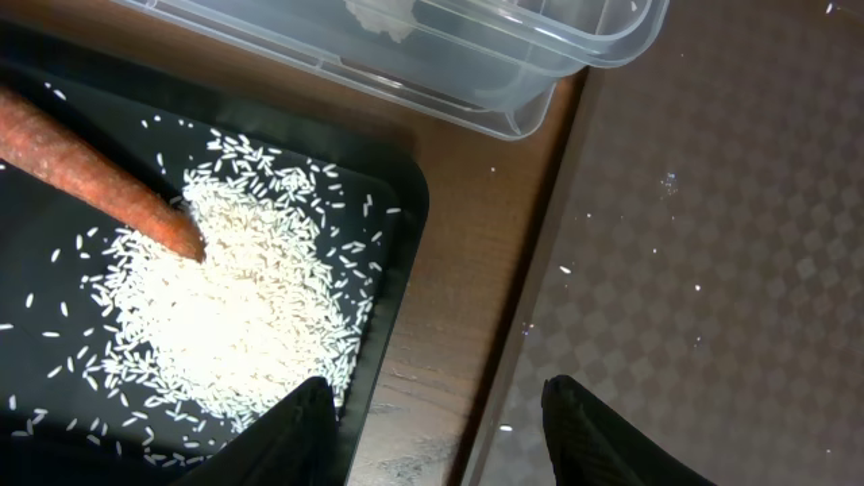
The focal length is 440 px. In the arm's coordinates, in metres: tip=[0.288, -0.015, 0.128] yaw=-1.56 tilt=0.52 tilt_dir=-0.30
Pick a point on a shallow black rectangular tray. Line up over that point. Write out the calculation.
Shallow black rectangular tray: pixel (118, 93)
Where the gripper would land: (388, 318)
Gap right in the picture ≈ -0.132 m
Gap up in the picture ≈ 0.108 m
Picture right, in the arm's axes = (cos(yaw), sin(yaw)) = (cos(-1.56), sin(-1.56)) = (0.011, -1.000)
Picture up, in the arm's axes = (-sin(yaw), cos(yaw)) = (1.000, 0.011)
Move = gap right × picture right + gap up × picture up = -0.132 × (0.011, -1.000) + 0.108 × (1.000, 0.011) = (0.107, 0.133) m
New position = tip + move = (0.288, -0.015) + (0.107, 0.133) = (0.395, 0.118) m
Distance to move = √(0.107² + 0.133²) = 0.171 m
Lined up to begin with (within 0.02 m)? 0.171 ≥ 0.02, so no
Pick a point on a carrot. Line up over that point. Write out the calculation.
Carrot: pixel (43, 149)
Where the gripper would land: (388, 318)
Gap right in the picture ≈ -0.149 m
Gap up in the picture ≈ 0.076 m
Picture right, in the arm's axes = (cos(yaw), sin(yaw)) = (cos(-1.56), sin(-1.56)) = (0.011, -1.000)
Picture up, in the arm's axes = (-sin(yaw), cos(yaw)) = (1.000, 0.011)
Move = gap right × picture right + gap up × picture up = -0.149 × (0.011, -1.000) + 0.076 × (1.000, 0.011) = (0.074, 0.150) m
New position = tip + move = (0.288, -0.015) + (0.074, 0.150) = (0.362, 0.135) m
Distance to move = √(0.074² + 0.150²) = 0.167 m
Lined up to begin with (within 0.02 m)? 0.167 ≥ 0.02, so no
